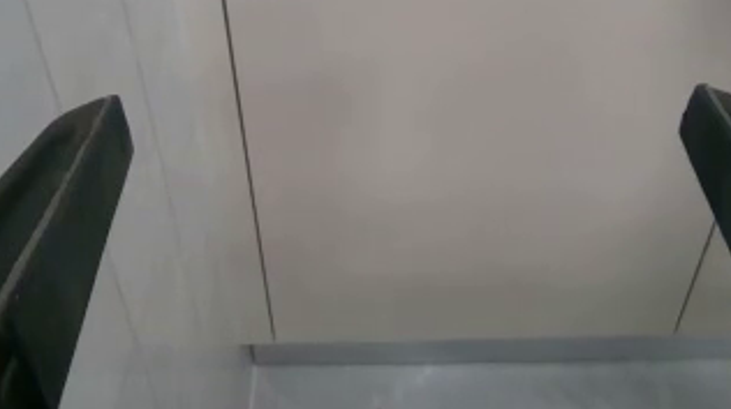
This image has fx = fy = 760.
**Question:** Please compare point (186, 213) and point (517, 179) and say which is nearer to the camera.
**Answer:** point (186, 213)

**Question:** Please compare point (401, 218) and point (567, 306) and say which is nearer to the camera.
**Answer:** point (401, 218)

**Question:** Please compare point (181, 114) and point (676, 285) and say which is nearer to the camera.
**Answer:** point (181, 114)

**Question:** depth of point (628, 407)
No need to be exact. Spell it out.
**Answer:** eight hundred seventy-five millimetres

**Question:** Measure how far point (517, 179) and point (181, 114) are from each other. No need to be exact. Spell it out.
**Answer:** three hundred thirty-five millimetres

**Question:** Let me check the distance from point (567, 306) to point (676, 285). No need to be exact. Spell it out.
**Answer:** one hundred twenty-four millimetres

